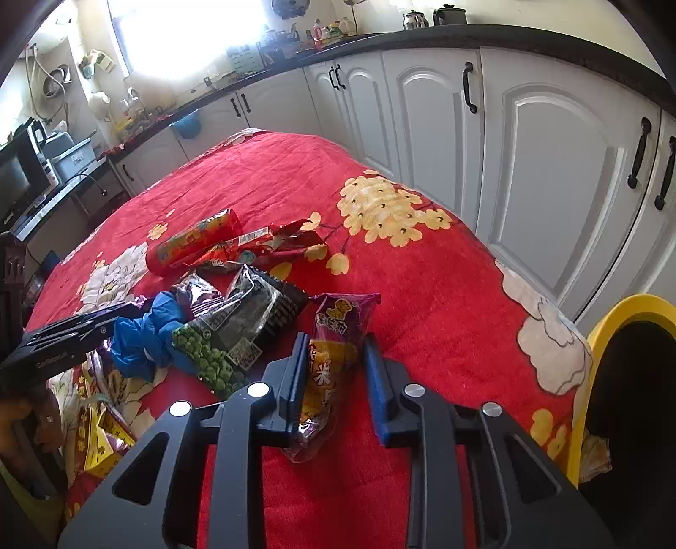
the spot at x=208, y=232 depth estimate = 18.8 centimetres
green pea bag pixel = x=207, y=355
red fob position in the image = not in frame
